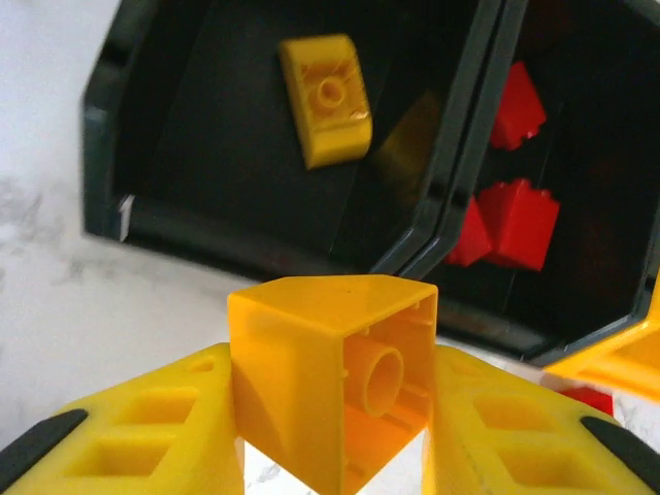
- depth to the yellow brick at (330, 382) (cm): 6.7
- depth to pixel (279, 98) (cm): 20.8
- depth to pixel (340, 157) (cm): 20.7
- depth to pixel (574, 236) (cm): 22.5
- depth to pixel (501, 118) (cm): 23.1
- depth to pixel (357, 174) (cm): 21.9
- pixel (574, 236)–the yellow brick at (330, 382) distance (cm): 21.2
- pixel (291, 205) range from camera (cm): 21.1
